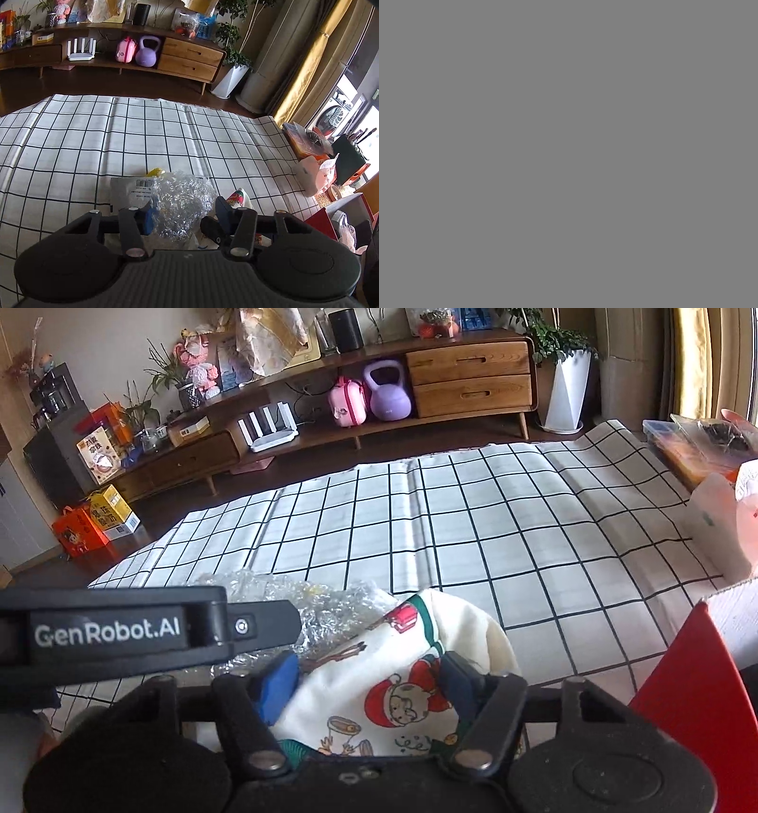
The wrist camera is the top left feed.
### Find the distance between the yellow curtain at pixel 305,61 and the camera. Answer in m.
Its depth is about 1.094 meters.

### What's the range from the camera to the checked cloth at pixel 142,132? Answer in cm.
That's 32.8 centimeters.

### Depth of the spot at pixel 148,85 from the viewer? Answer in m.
1.426 meters, roughly.

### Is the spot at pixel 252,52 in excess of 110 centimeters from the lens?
yes

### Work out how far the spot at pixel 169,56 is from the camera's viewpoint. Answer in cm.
Estimated at 124.9 centimeters.

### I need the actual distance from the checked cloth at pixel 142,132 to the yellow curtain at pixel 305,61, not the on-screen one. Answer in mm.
roughly 1542 millimeters

